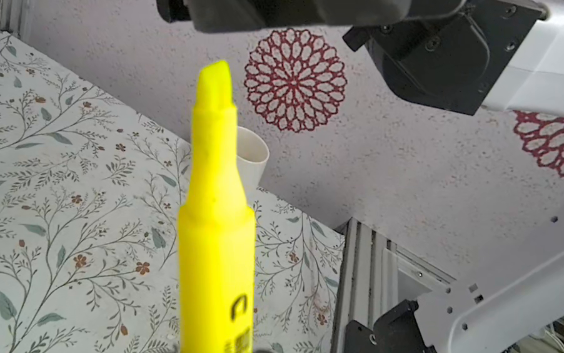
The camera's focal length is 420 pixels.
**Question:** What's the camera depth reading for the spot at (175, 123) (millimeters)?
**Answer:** 789 millimeters

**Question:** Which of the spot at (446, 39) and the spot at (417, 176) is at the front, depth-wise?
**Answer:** the spot at (446, 39)

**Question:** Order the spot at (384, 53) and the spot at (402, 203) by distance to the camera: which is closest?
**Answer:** the spot at (384, 53)

